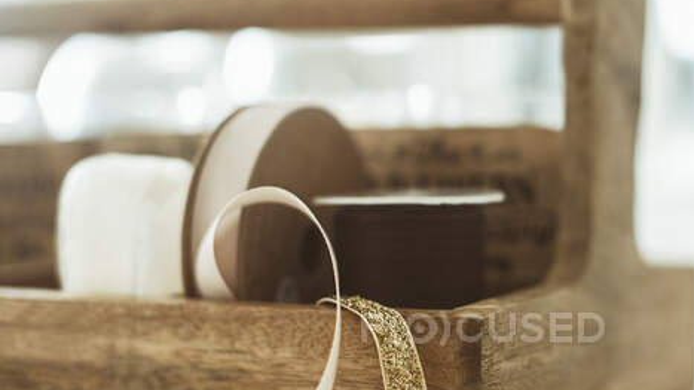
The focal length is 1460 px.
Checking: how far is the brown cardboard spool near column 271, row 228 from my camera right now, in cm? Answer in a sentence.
The brown cardboard spool near column 271, row 228 sits about 56.1 centimeters away.
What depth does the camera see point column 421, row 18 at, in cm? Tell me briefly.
Roughly 69.7 centimeters.
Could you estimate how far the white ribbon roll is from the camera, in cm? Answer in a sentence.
It's 59.0 centimeters away.
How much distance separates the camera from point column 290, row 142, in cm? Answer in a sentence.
The depth is 58.3 centimeters.
